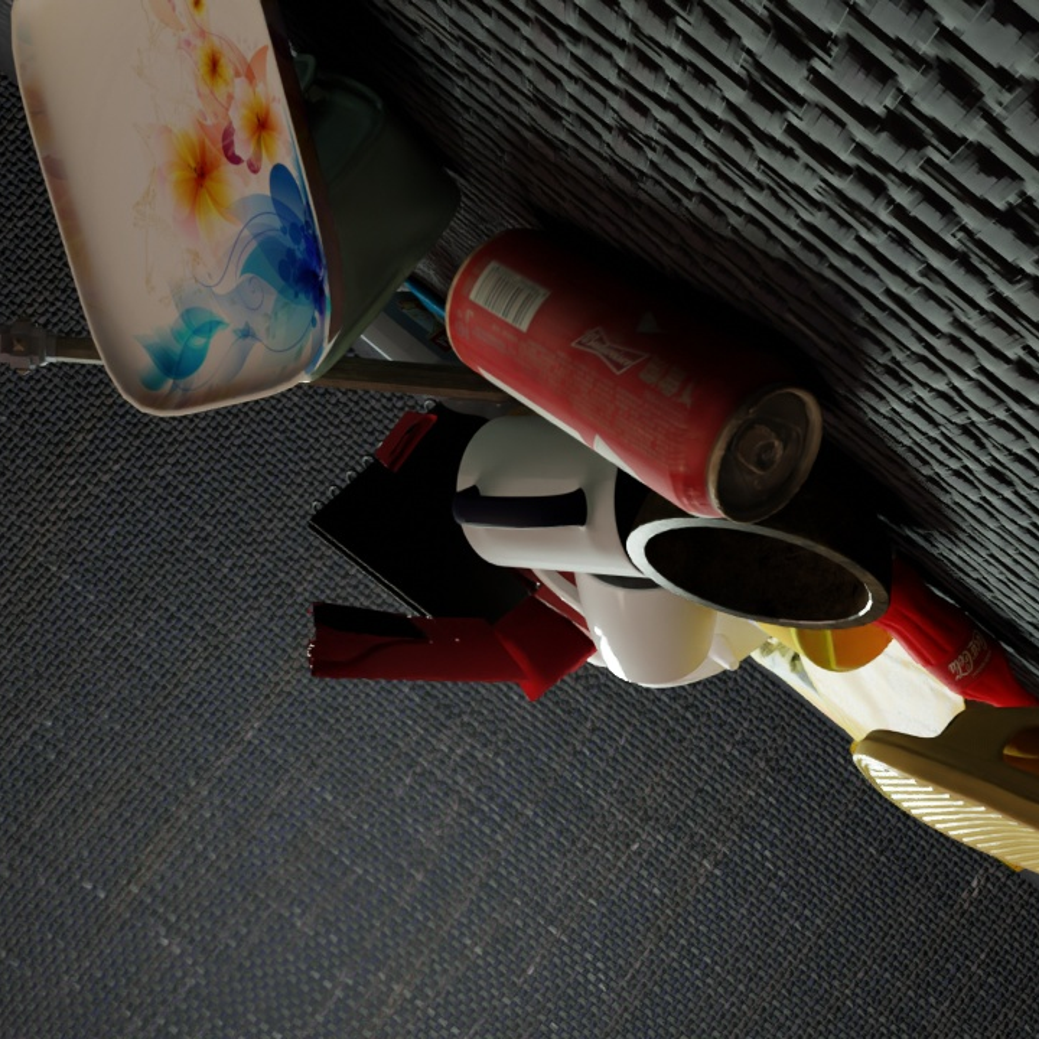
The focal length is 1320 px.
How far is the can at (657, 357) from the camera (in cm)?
52.4
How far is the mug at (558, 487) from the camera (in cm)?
65.4
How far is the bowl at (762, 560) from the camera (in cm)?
60.6
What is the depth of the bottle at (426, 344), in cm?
104.7
